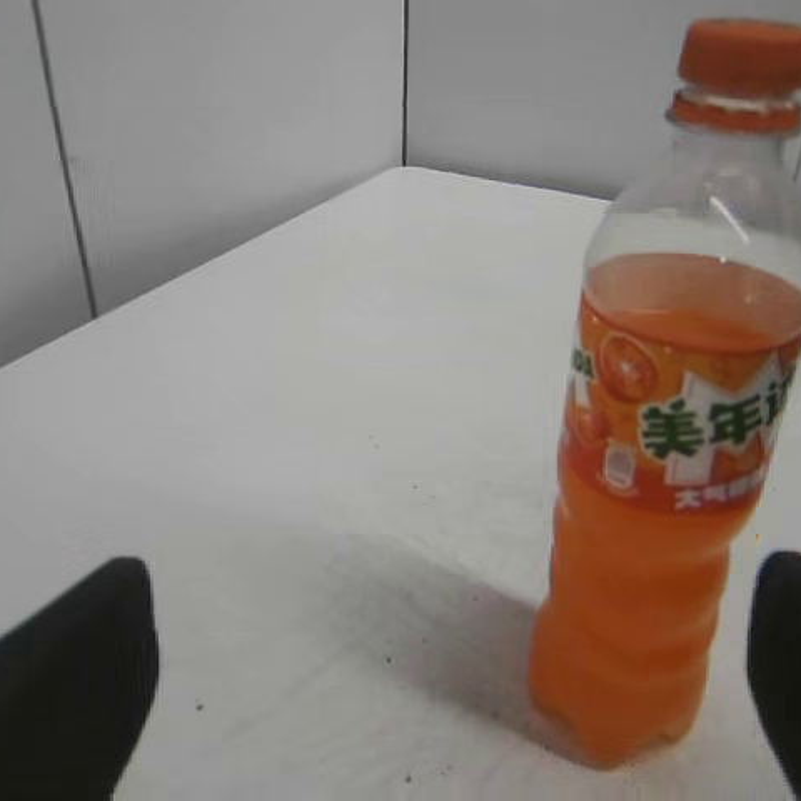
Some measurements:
The gripper-frame move from the fingertips to the orange cap is 6.7 cm right, 7.5 cm up and 11.4 cm forward.
Relative to where the gripper currently aims, the bottle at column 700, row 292 lies 6.2 cm right and 2.1 cm up.
The separation between the fingertips and the orange label measures 11.4 cm.
The depth of the bottle is 20.4 cm.
